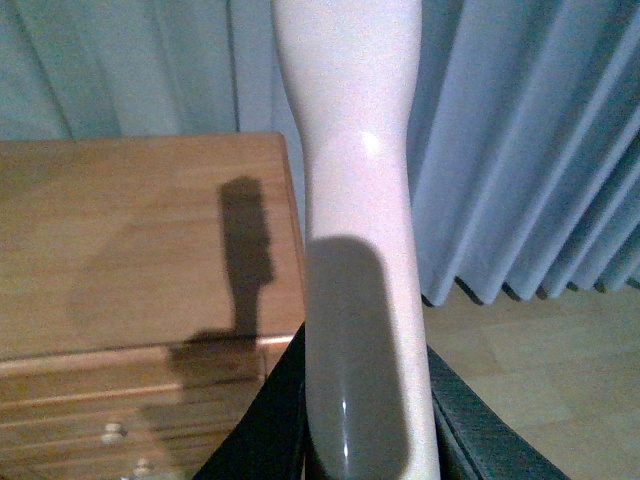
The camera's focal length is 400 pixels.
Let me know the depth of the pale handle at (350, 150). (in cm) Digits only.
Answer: 8.3
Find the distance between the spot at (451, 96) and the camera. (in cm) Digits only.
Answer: 67.1
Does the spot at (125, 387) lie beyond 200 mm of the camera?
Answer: Yes
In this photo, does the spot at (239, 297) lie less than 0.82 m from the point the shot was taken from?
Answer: Yes
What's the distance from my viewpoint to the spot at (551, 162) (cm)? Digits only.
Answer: 79.8
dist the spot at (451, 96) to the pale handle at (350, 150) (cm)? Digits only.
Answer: 66.7
